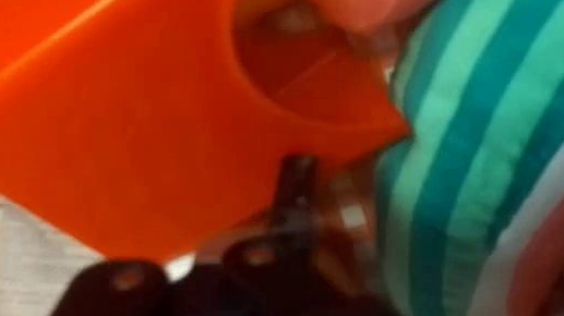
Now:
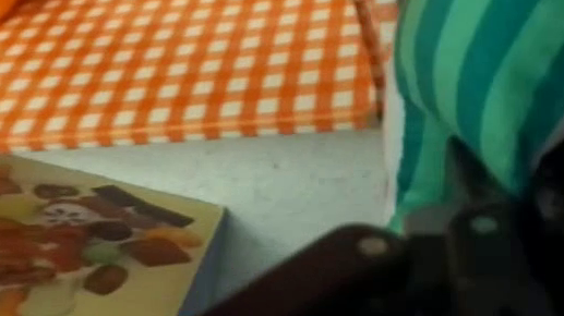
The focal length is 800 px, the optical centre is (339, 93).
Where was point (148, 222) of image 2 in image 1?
out of view
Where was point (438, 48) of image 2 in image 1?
moved
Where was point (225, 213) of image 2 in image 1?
out of view
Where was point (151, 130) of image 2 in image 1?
out of view
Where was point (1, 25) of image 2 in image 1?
out of view
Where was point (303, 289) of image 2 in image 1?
on the gripper
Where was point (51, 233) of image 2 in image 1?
out of view
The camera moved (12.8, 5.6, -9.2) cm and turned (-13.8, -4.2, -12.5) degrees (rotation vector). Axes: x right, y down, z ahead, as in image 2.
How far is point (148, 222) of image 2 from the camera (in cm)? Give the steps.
In image 1: out of view, so can't triangulate
Depth ≈ 33.3 cm
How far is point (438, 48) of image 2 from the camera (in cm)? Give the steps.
In image 1: it moved, so can't triangulate
Depth ≈ 14.9 cm
